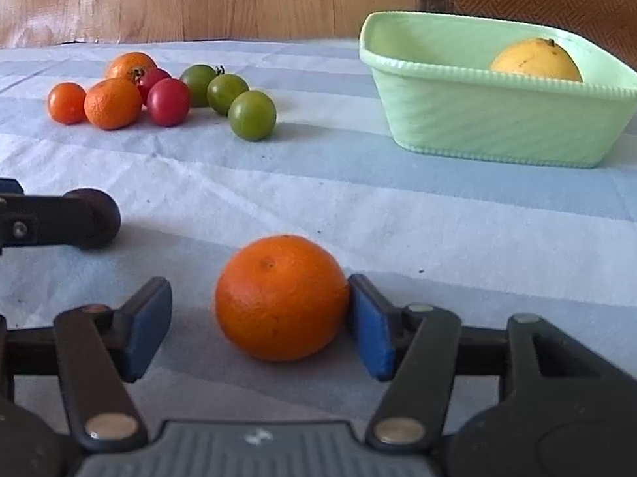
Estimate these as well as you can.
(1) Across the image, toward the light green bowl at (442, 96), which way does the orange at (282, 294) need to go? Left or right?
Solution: right
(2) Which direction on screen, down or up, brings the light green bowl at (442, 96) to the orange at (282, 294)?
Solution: down
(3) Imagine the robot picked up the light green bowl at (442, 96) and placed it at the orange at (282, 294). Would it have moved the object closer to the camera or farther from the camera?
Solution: closer
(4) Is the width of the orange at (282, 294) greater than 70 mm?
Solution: no
